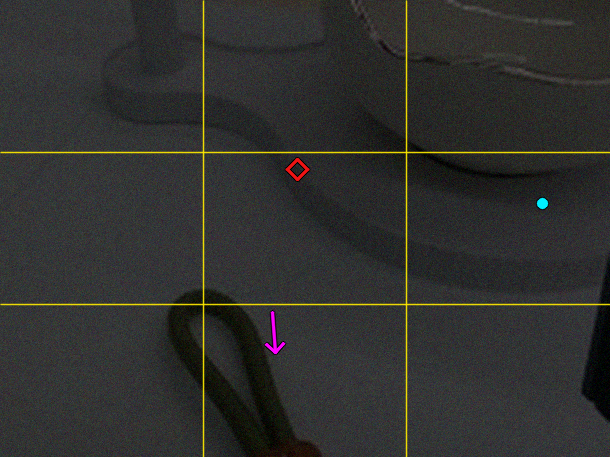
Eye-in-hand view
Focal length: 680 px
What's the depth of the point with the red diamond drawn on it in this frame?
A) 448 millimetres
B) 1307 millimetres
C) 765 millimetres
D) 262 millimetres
D)
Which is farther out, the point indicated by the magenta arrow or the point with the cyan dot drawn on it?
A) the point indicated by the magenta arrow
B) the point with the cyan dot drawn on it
B)
